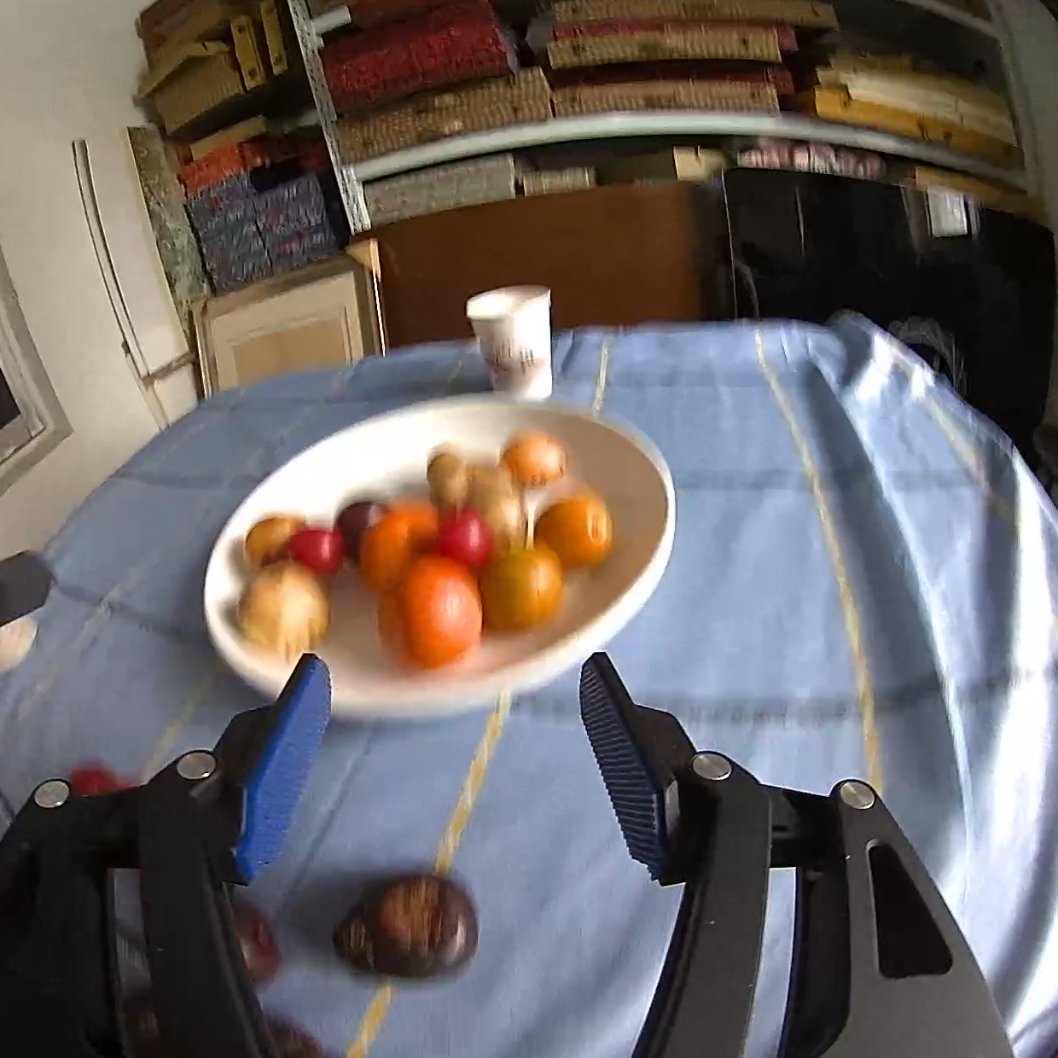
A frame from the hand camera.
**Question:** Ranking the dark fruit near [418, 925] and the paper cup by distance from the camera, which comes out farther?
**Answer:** It would be the paper cup.

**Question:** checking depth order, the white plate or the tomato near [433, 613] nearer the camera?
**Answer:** The tomato is the nearer one.

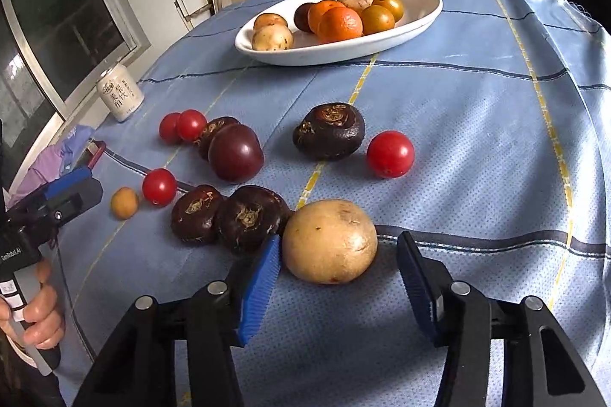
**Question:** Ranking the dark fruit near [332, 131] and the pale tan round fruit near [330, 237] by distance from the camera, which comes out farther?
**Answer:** It would be the dark fruit.

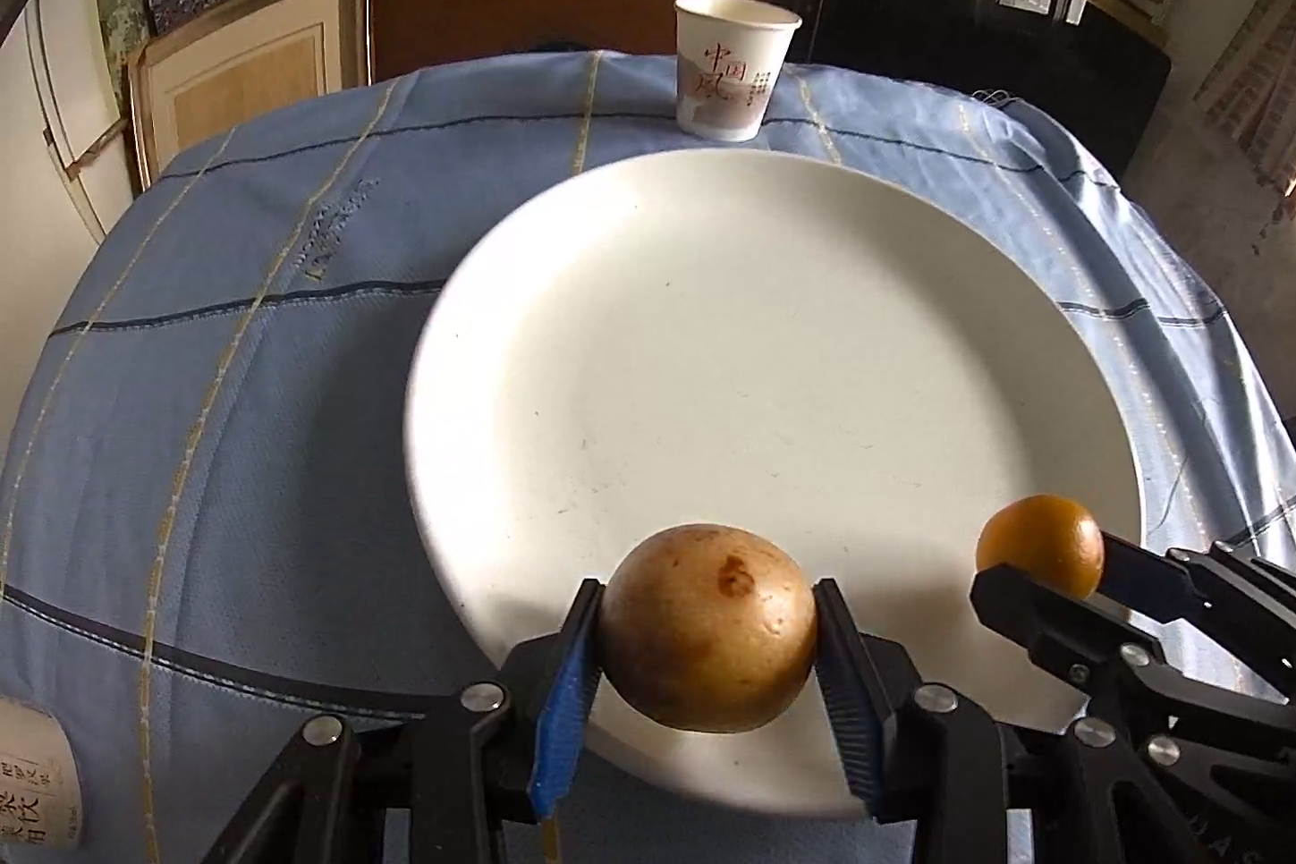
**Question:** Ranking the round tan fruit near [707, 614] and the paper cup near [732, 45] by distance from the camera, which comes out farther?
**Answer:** It would be the paper cup.

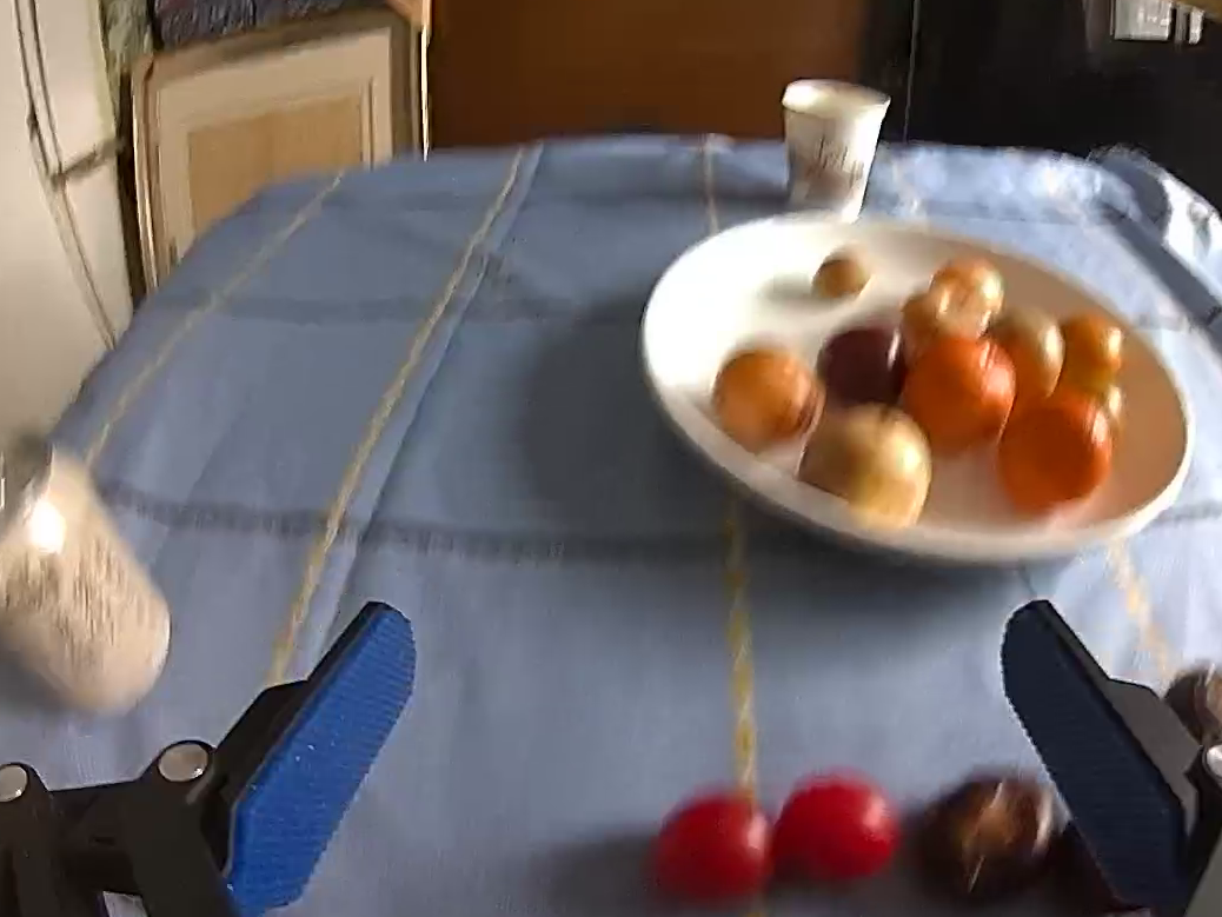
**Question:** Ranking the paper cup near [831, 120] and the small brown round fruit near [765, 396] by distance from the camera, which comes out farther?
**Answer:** It would be the paper cup.

